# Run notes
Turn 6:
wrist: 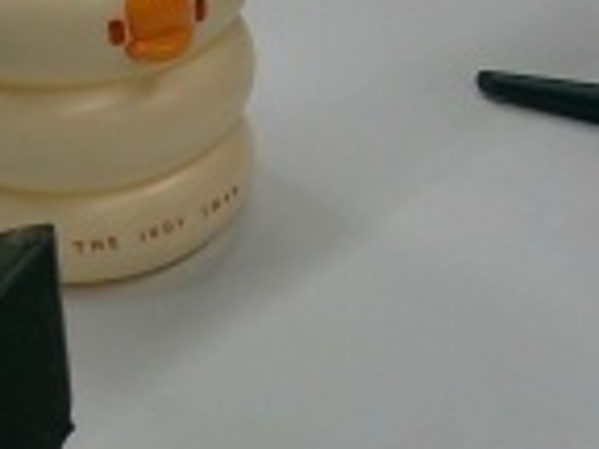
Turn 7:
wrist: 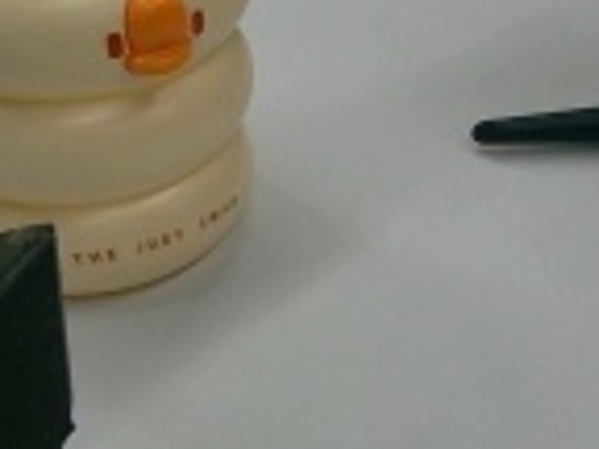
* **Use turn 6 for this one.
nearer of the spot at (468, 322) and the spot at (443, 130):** spot at (468, 322)
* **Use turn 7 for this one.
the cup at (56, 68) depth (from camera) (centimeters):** 21.5
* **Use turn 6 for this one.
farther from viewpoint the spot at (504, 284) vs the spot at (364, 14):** spot at (364, 14)
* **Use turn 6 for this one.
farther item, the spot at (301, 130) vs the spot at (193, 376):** spot at (301, 130)
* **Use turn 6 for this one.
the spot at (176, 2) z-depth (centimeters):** 21.6
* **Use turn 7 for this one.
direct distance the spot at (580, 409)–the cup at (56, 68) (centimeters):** 15.9
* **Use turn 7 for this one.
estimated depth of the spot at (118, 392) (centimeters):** 23.9
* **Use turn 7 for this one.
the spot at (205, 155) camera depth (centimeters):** 25.4
